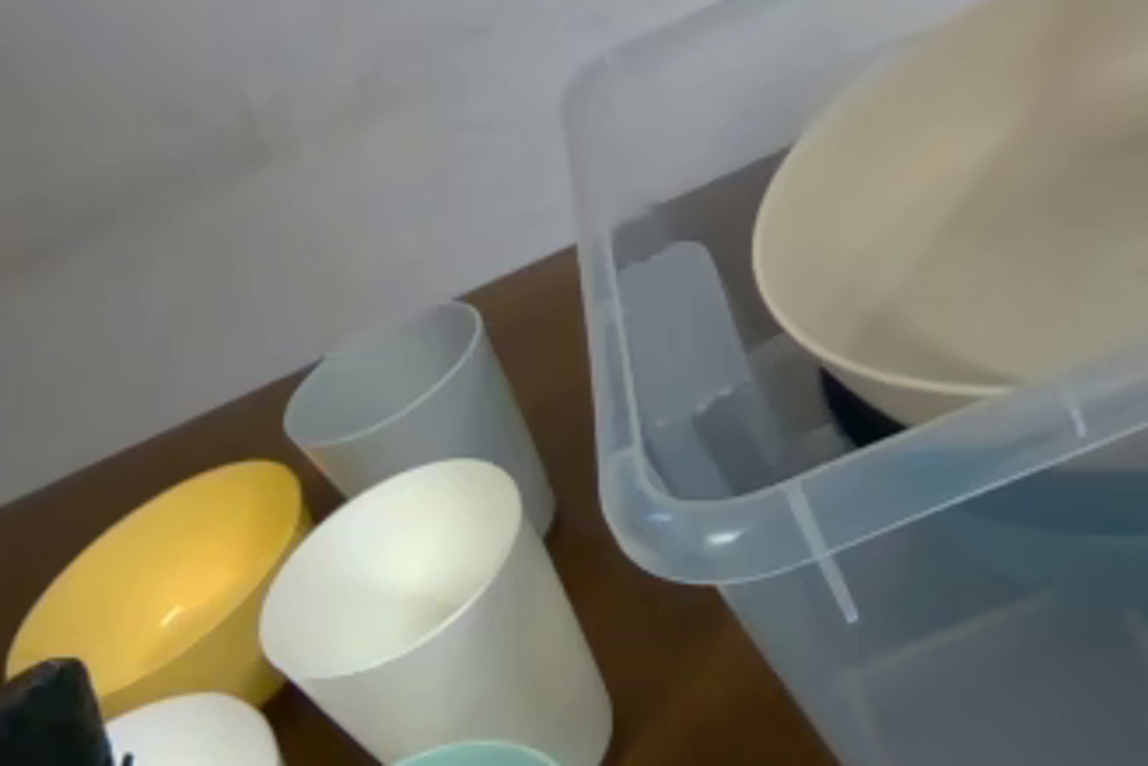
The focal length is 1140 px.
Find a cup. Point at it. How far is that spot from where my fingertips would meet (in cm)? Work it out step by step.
Where the fingertips would meet: at (655, 716), depth ≈ 9.5 cm
Cup: at (407, 680), depth ≈ 26.3 cm
Ahead = object depth − fingertip depth = 26.3 − 9.5 = 16.8 cm
Right of the fingertips ≈ -5.9 cm
Down from the fingertips ≈ 5.1 cm
Total distance = √(ahead² + right² + down²) = √(16.8² + (-5.9)² + 5.1²) = 18.5 cm
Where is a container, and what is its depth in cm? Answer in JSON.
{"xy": [992, 589], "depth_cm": 18.8}
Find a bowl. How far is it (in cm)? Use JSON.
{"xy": [152, 606], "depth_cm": 45.3}
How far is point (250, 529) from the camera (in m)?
0.451
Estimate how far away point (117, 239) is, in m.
0.599
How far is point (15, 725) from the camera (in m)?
0.082
